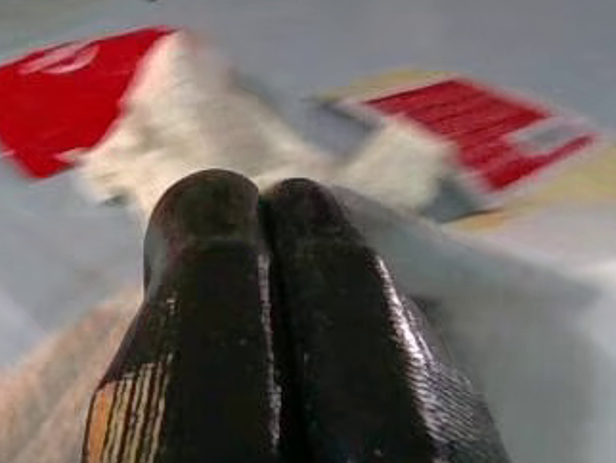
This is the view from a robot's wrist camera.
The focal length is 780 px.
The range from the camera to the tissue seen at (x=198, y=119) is 0.33 m.
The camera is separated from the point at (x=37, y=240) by 0.31 m.
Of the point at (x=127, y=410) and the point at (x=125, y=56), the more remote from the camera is the point at (x=125, y=56).
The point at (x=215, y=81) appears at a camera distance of 0.37 m.
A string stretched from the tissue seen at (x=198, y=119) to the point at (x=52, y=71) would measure 0.09 m.
